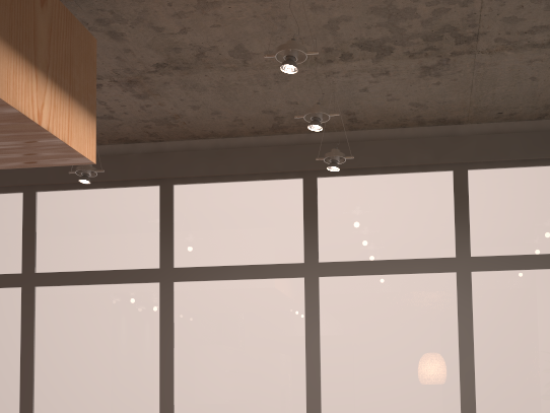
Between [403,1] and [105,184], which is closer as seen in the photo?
[403,1]

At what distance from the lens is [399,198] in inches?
239

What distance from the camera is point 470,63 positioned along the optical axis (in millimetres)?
5041

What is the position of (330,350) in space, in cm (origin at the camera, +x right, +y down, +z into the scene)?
(37, 97, 595)

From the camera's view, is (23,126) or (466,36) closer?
(23,126)

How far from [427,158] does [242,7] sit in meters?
2.17

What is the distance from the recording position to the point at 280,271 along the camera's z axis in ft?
20.1

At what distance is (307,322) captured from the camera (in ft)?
19.7

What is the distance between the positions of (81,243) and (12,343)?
867 mm

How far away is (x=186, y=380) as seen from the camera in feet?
19.9

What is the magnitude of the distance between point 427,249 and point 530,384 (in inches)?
43.7

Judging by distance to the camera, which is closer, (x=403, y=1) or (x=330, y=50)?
(x=403, y=1)

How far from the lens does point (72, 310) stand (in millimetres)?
6326

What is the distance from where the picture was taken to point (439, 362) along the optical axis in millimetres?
5802

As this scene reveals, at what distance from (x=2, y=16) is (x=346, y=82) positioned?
2471mm

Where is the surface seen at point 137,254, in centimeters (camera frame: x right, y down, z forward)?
(-97, 34, 633)

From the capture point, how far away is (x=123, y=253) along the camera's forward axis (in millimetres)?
6347

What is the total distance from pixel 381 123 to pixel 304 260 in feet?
3.44

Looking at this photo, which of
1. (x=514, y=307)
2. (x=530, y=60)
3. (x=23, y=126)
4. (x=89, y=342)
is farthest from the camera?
(x=89, y=342)

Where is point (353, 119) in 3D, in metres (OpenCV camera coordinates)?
(0.52, -0.57, 5.99)

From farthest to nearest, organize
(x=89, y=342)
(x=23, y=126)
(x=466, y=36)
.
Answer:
1. (x=89, y=342)
2. (x=466, y=36)
3. (x=23, y=126)

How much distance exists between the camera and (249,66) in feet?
16.6

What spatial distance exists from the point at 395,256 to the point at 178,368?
1.67 meters
